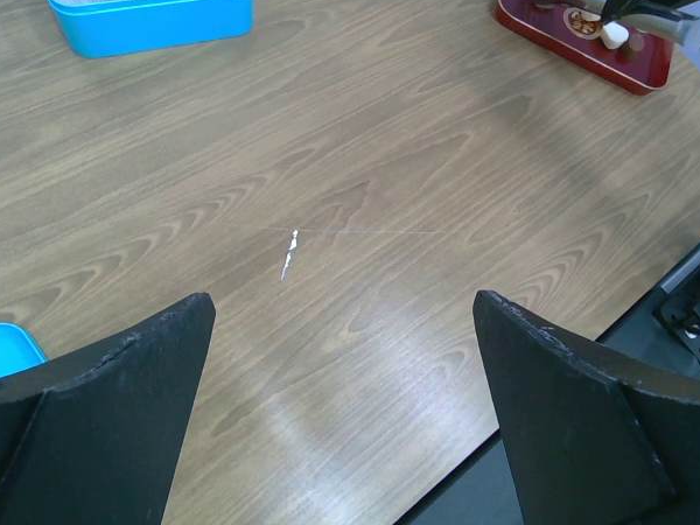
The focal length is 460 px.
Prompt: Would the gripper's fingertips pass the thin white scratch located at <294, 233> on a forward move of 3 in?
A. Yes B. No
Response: B

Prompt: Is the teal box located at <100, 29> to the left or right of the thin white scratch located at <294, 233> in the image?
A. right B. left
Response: B

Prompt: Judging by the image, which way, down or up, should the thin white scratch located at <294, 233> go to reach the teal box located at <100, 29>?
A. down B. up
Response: B

